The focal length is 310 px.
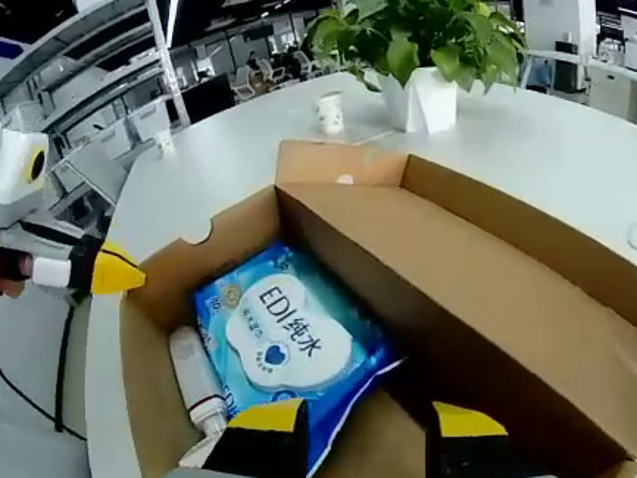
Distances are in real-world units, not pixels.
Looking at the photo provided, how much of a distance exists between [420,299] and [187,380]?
0.172 meters

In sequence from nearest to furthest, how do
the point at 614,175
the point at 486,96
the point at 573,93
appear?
the point at 614,175, the point at 486,96, the point at 573,93

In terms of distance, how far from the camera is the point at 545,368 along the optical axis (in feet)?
0.291

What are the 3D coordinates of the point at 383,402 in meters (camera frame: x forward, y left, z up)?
(0.178, -0.039, -0.106)

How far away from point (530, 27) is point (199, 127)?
5.415m

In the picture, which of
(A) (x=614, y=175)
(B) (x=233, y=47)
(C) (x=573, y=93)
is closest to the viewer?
(A) (x=614, y=175)

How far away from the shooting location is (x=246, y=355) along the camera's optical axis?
0.203 m

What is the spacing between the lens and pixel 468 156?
1.389ft

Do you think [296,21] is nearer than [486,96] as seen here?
No

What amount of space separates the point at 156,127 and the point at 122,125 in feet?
0.859

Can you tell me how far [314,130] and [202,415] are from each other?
0.639 m

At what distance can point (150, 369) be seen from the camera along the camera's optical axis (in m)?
0.173

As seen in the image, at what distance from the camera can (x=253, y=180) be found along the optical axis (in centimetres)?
52.9

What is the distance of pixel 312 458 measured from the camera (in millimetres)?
141

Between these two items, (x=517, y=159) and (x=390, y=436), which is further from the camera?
(x=517, y=159)

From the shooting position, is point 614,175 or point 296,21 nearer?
point 614,175

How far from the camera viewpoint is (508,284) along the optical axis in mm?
158

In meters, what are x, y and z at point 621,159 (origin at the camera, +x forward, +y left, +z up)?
(0.336, -0.517, 0.156)

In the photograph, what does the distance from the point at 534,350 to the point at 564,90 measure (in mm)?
4394

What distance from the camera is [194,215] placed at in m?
0.485

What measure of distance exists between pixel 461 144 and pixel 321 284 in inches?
14.85

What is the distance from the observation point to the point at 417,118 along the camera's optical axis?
0.520 m

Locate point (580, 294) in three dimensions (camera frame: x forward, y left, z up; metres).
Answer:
(0.167, -0.191, -0.039)
